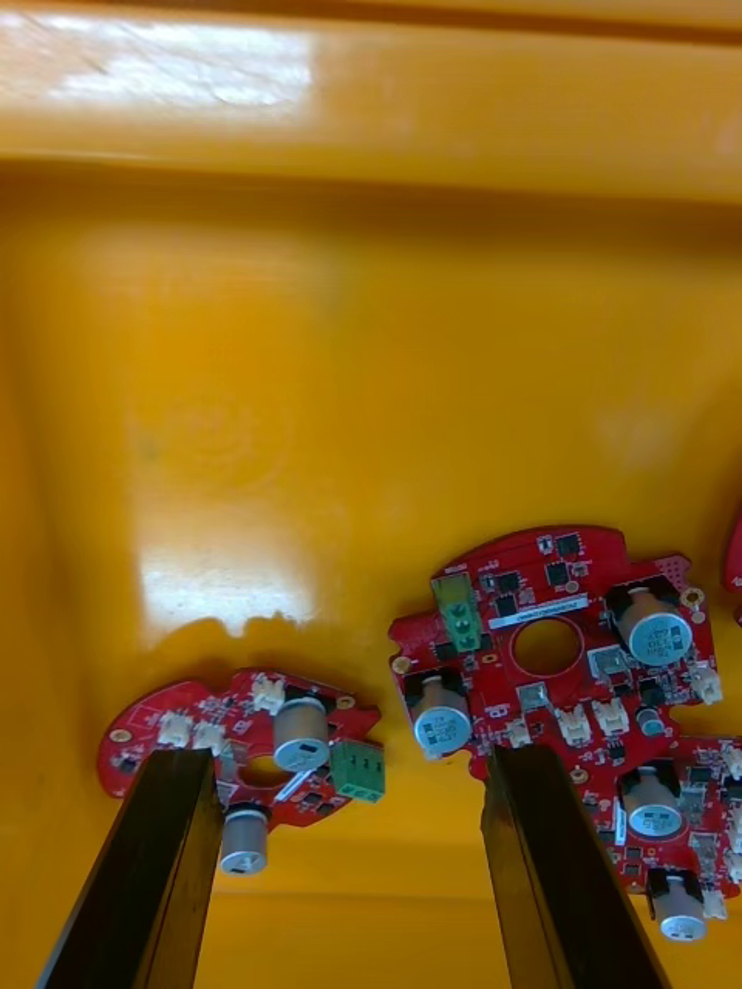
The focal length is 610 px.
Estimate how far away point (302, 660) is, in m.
0.19
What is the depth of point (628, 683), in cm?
17.8
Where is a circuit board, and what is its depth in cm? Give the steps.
Position in the image: (594, 713)
Edge pixels: (397, 686), (712, 639)
Span in the image = √((712 - 397)² + (686 - 639)²) = 318 px
Physical span ≈ 9.1 cm
Distance = focal length · physical span / span in the image = 610 · 9.1 / 318 = 17.5 cm
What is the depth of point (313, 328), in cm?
14.1
